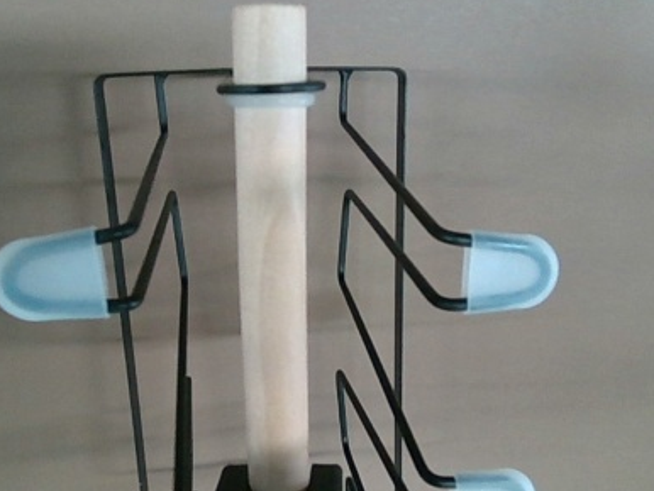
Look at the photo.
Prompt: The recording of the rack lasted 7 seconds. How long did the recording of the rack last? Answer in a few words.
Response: 7 seconds

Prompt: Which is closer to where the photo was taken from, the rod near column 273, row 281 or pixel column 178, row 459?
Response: rod near column 273, row 281

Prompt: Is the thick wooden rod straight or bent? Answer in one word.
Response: Straight

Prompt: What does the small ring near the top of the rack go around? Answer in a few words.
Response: The wooden rod

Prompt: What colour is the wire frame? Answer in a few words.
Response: Black

